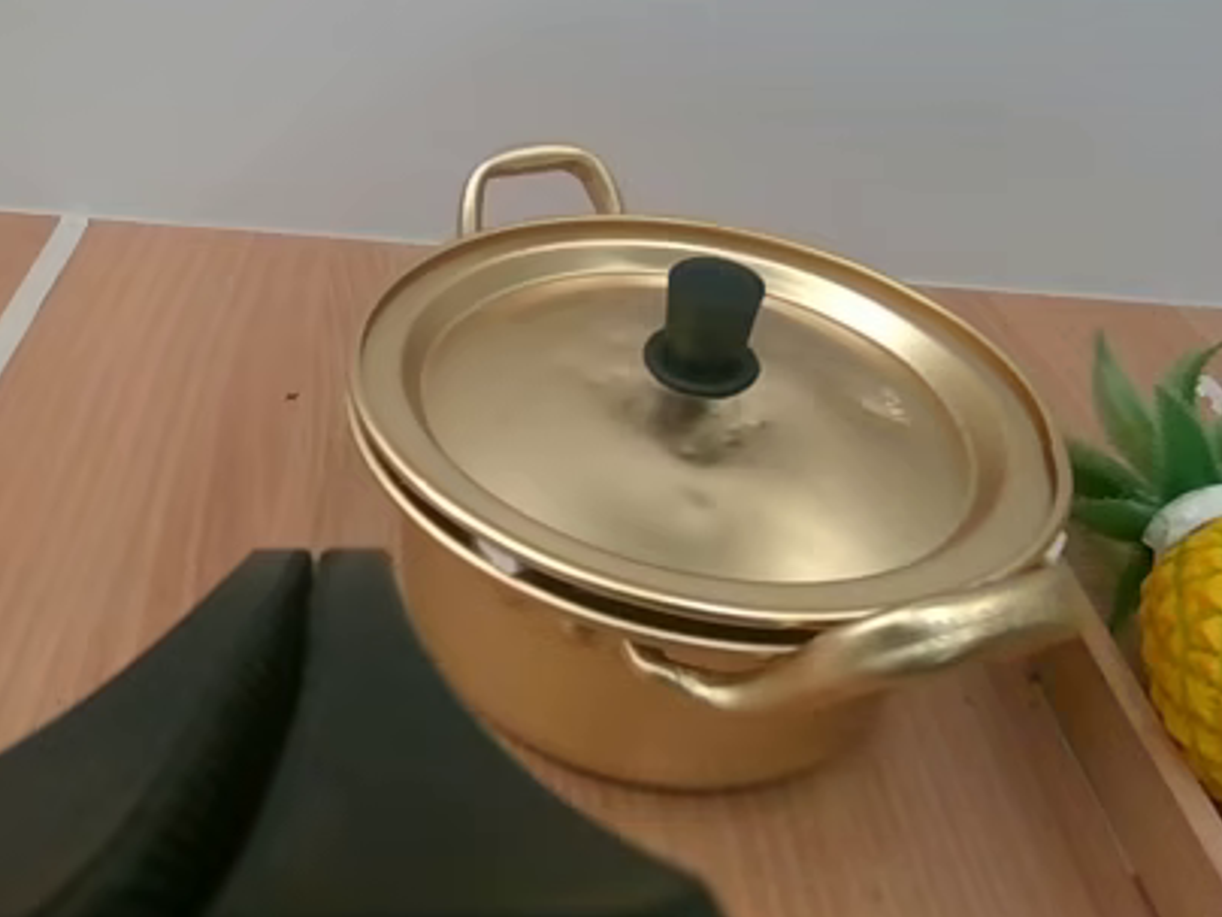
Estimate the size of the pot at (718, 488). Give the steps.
Real size ≈ 15.5 cm
Opposite edges: (355, 366), (1037, 649)
Size in the image = √((1037 - 355)² + (649 - 366)²) = 738 px
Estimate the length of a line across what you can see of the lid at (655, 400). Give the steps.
Real size ≈ 16.5 cm
Opposite edges: (390, 292), (1037, 556)
Size in the image = √((1037 - 390)² + (556 - 292)²) = 699 px
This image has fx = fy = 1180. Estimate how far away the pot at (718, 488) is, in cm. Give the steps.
Distance = focal length × real size / size in the image = 1180 × 15.5 / 738 = 24.8 cm
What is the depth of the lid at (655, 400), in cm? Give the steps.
Distance = focal length × real size / size in the image = 1180 × 16.5 / 699 = 27.9 cm
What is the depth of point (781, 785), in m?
0.275
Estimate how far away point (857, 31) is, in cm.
44.2
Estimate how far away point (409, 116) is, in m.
0.464
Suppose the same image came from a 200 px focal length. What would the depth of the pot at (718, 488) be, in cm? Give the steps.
Distance = focal length × real size / size in the image = 200 × 15.5 / 738 = 4.2 cm
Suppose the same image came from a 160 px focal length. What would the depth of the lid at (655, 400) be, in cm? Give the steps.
Distance = focal length × real size / size in the image = 160 × 16.5 / 699 = 3.8 cm
